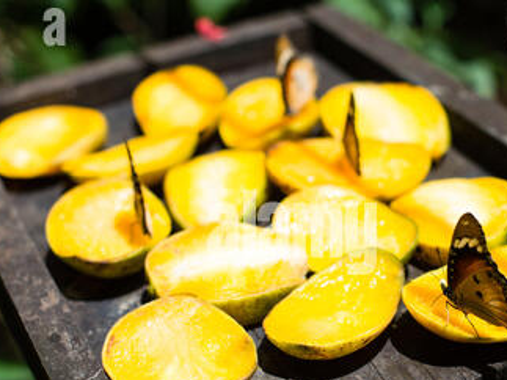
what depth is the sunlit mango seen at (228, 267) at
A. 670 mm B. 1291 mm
A.
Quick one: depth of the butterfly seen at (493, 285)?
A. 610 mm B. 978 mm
A.
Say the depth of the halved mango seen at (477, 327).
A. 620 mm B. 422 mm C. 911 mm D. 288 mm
A.
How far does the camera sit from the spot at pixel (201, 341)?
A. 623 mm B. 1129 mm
A.
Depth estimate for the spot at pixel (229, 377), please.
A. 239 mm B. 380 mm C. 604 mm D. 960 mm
C.
